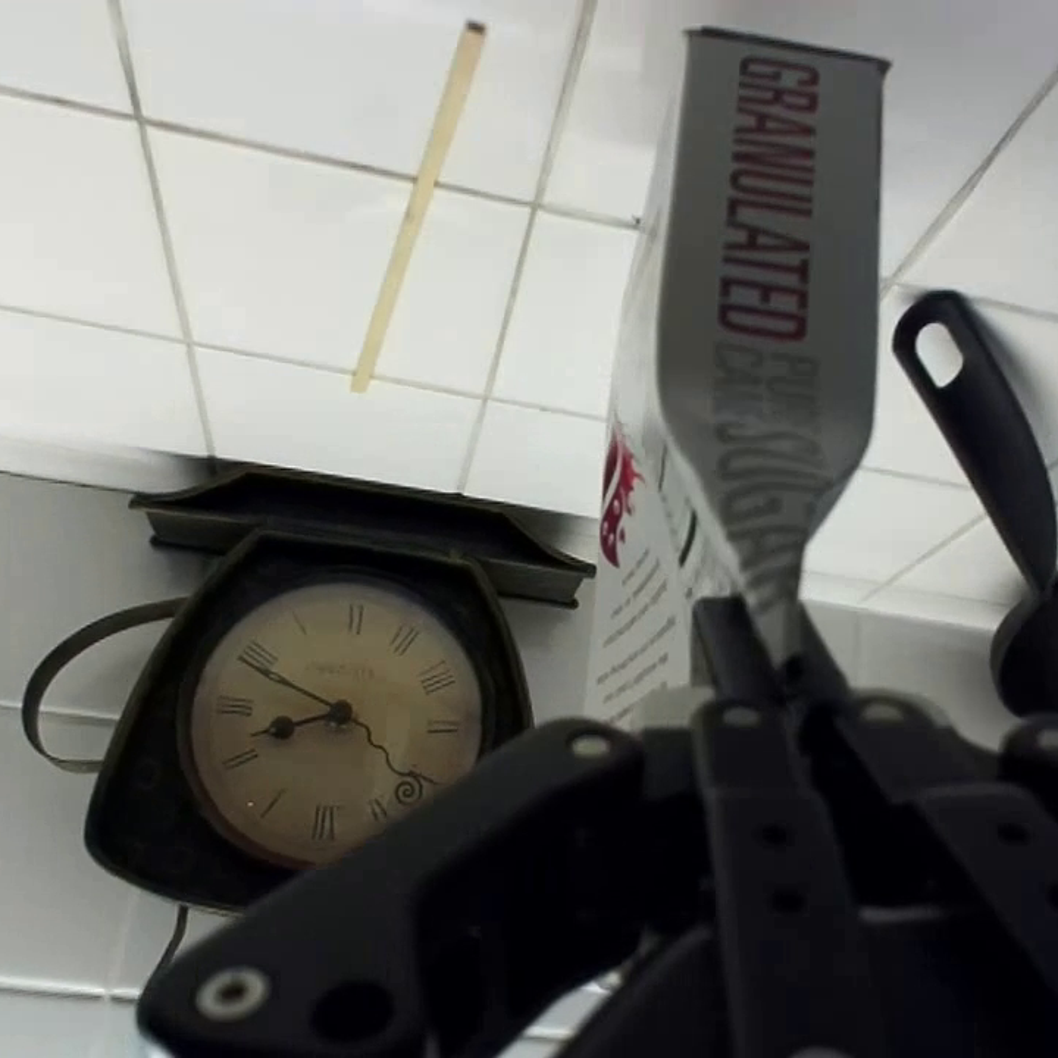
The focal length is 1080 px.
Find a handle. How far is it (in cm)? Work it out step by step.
Location: (972, 406)
Edge pixels: (958, 459), (1027, 419)
Apparent span = sqrt((1027 - 958)^2 + (459 - 419)^2) = 80 px
Actual span ≈ 2.6 cm
Distance from the camera = focal length * actual span / apparent span = 1080 * 2.6 / 80 = 35.1 cm
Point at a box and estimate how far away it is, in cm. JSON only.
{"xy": [744, 379], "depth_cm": 17.4}
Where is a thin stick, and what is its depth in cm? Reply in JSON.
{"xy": [463, 68], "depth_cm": 26.4}
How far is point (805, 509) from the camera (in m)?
0.165
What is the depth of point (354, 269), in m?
0.347
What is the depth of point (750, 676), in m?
0.140
